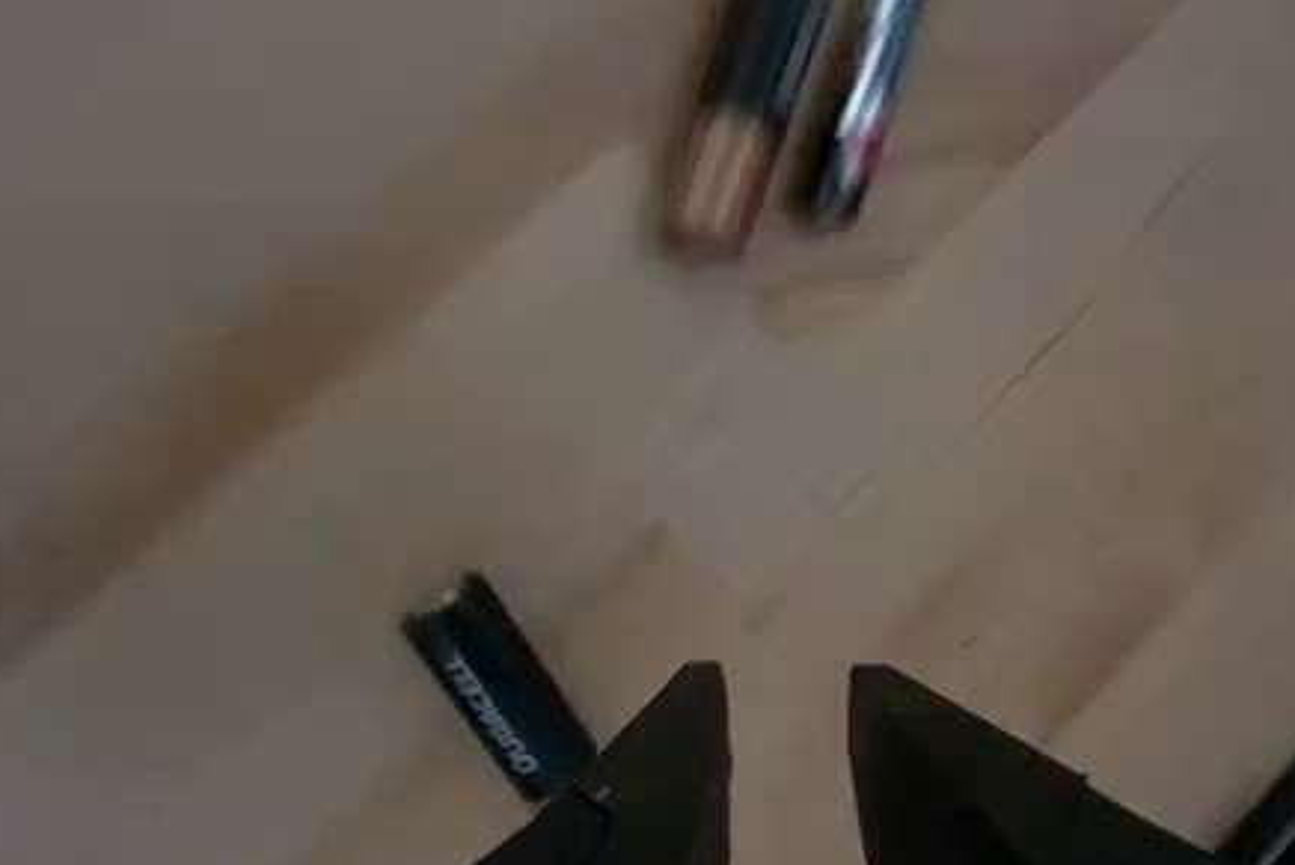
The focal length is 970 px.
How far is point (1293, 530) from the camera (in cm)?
20.6
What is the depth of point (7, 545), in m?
0.123
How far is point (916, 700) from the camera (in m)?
0.094
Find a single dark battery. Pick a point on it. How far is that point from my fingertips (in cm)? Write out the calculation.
Where the fingertips would meet: at (787, 706), depth: about 11.0 cm
Single dark battery: at (494, 685), depth: about 13.8 cm
Ahead = object depth - fingertip depth = 13.8 - 11.0 = 2.8 cm
Right of the fingertips: about -3.9 cm
Down from the fingertips: about 0.2 cm
Straight-line distance = sqrt(ahead^2 + right^2 + down^2) = sqrt(2.8^2 + (-3.9)^2 + 0.2^2) = 4.8 cm
